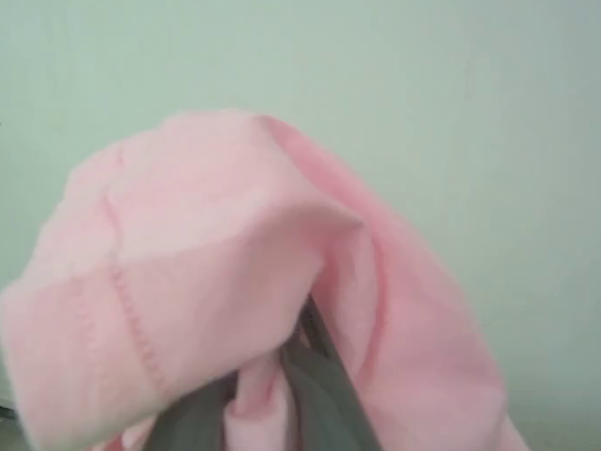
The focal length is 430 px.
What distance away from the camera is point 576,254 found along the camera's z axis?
400 mm

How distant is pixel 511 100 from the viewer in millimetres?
359

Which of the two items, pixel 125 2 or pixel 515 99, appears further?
pixel 125 2

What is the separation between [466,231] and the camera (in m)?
0.42

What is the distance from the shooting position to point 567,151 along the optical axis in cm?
36.4

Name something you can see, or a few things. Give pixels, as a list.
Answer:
- garment (209, 276)

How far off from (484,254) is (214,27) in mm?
326

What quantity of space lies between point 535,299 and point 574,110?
17.9 centimetres

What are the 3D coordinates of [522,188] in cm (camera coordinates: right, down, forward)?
(19.0, -3.2, 38.7)

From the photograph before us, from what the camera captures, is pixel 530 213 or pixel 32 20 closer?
pixel 530 213

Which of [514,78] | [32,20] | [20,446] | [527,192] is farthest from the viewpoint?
[20,446]

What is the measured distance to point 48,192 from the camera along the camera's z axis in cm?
53.1

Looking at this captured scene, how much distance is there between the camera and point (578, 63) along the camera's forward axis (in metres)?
0.34

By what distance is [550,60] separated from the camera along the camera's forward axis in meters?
0.34

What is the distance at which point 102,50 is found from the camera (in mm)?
428

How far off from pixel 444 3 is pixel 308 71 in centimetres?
11.9

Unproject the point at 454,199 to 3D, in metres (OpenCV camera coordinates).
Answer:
(0.138, -0.023, 0.406)

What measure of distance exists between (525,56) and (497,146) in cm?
7.3
